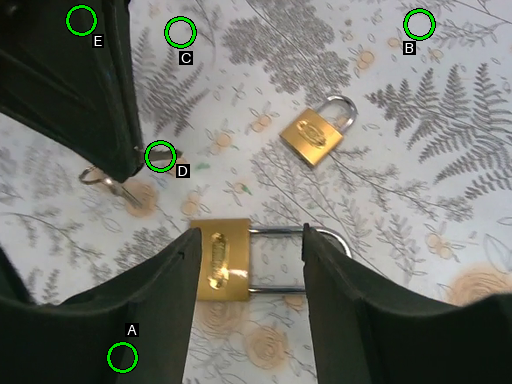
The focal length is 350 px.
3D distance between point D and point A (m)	0.127
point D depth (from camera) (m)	0.176
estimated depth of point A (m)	0.062
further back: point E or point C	point C
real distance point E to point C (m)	0.200
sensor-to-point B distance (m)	0.272
